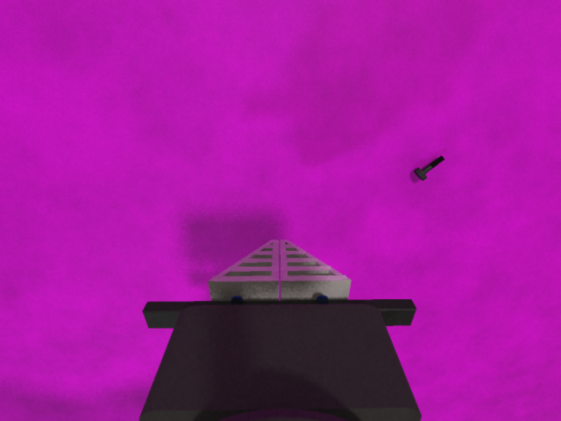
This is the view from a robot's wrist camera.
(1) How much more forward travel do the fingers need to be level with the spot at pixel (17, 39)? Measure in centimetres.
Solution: Roughly 4.4 cm
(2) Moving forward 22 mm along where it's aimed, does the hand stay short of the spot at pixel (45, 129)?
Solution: Yes
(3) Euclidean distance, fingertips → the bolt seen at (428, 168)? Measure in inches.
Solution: Roughly 4.5 in
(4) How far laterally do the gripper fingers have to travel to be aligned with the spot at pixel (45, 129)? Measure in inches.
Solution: 5.6 in to the left
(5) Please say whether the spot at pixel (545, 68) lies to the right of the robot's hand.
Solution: Yes
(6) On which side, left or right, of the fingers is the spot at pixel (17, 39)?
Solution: Left
